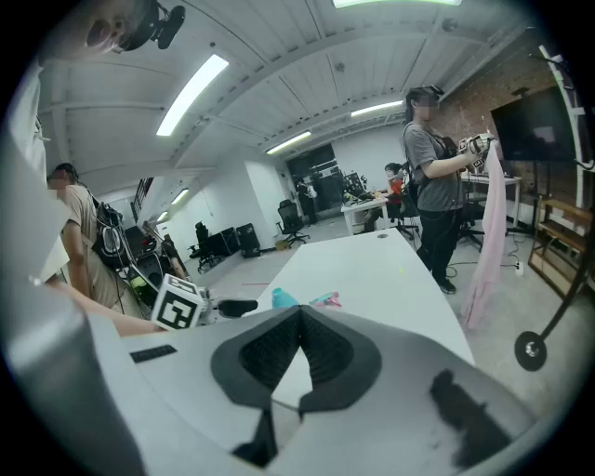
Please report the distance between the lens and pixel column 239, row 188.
348.0 centimeters from the camera.
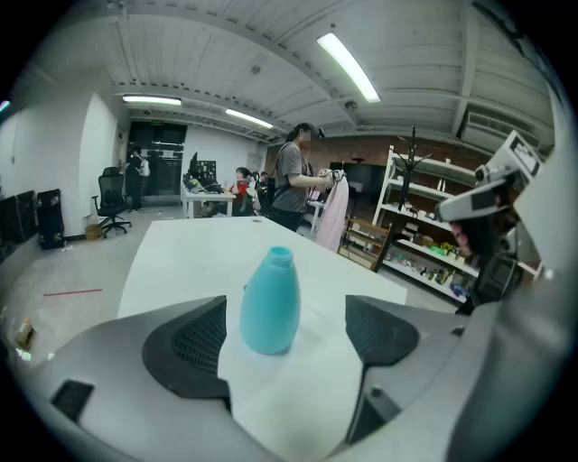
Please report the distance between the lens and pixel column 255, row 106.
273.5 centimeters from the camera.
